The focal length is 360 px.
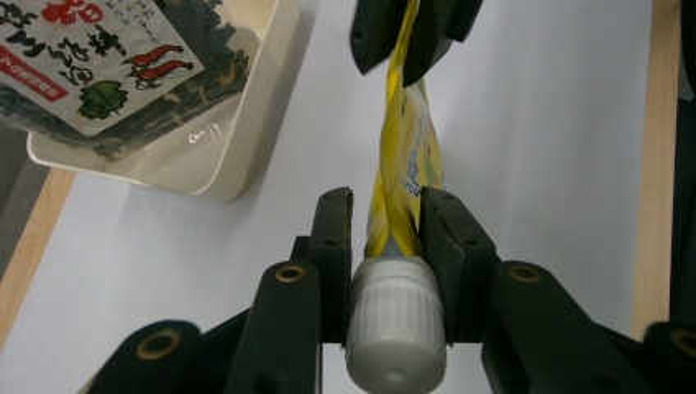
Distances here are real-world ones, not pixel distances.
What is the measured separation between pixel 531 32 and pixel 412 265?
0.28m

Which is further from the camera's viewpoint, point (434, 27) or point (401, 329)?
point (434, 27)

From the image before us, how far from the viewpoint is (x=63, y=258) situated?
0.34m

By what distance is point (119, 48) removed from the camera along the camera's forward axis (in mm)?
226

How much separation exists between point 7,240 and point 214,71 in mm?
1419

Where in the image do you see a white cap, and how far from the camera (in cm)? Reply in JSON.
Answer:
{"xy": [396, 316], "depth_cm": 7.3}

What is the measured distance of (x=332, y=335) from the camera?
0.08m

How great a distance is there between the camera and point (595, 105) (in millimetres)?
259

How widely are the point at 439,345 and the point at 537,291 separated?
0.02 meters

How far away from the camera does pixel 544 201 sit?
252 millimetres

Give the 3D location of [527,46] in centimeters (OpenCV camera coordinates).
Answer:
(14.3, -12.0, 28.3)

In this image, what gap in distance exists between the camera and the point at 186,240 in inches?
12.46

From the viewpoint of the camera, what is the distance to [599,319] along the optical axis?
226 millimetres

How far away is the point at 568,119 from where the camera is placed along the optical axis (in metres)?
0.26

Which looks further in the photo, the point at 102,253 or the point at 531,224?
the point at 102,253

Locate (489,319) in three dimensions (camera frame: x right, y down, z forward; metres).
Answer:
(0.027, 0.023, 0.067)

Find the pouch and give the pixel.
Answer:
[416,130]

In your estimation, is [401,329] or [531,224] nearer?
[401,329]

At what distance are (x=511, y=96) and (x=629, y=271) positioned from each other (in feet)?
0.48
